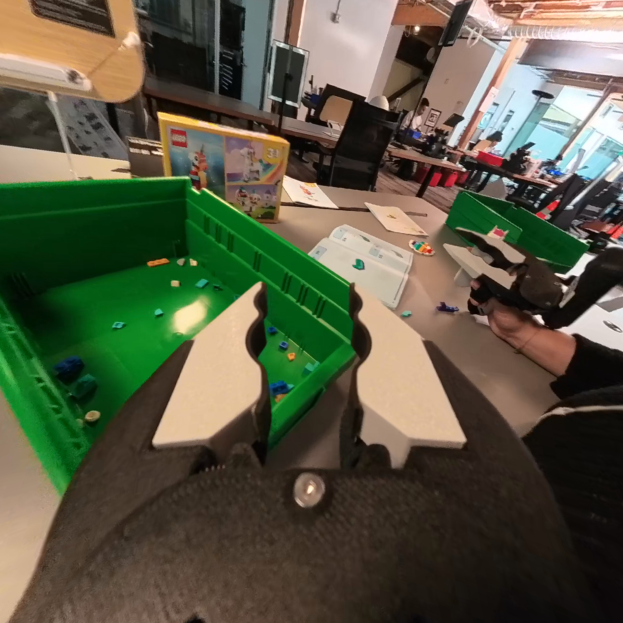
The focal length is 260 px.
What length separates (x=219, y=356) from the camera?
3.38 inches

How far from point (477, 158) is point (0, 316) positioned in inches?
212.55

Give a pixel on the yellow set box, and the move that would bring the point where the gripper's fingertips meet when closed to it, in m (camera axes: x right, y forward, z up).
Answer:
(224, 165), offset (-0.138, 0.263, 0.217)

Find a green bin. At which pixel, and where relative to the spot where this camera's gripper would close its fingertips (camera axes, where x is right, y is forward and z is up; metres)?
(303,273), offset (-0.008, 0.109, 0.023)

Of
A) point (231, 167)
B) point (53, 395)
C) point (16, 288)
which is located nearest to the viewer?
point (53, 395)

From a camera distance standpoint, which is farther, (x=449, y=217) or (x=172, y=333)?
(x=449, y=217)

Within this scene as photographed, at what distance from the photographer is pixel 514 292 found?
0.351 m

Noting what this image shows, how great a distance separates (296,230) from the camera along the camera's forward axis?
0.527 metres

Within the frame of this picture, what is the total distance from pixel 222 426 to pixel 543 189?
18.956ft

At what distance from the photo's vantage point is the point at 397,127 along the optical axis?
2089 mm

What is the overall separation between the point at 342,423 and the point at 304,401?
0.070 m

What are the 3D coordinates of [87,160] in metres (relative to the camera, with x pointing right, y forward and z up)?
(-0.446, 0.521, 0.301)

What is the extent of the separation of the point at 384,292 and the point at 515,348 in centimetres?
21.9

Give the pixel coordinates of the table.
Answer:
(455, 354)

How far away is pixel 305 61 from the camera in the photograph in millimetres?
1764

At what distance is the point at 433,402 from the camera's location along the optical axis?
7.1 centimetres

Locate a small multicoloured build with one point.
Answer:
(421, 248)

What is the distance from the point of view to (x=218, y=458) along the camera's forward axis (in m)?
0.064

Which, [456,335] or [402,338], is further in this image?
[456,335]

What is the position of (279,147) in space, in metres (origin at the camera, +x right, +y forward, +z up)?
(-0.053, 0.435, 0.272)

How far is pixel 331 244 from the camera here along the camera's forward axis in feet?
1.601
